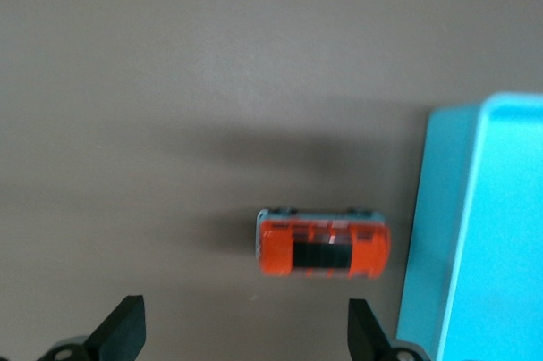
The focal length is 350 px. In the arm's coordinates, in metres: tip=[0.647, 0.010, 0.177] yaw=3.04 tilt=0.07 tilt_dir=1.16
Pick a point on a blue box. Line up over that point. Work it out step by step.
Blue box: pixel (479, 299)
Spot straight below the gripper: (262, 211)
Gap right in the image ≈ 0.226 m
Gap up in the image ≈ -0.103 m
Image right, in the arm's axes = (cos(yaw), sin(yaw)) = (cos(3.04), sin(3.04)) = (-0.995, 0.101)
Image up, in the arm's axes = (-sin(yaw), cos(yaw)) = (-0.101, -0.995)
Move = gap right * image right + gap up * image up = 0.226 * (-0.995, 0.101) + (-0.103) * (-0.101, -0.995) = (-0.214, 0.125) m
Goal = tip + move = (0.647, 0.010) + (-0.214, 0.125) = (0.433, 0.135) m
Distance to move = sqrt((-0.214)^2 + 0.125^2) = 0.248 m
Lined up to begin with (within 0.02 m)? 0.248 >= 0.02, so no
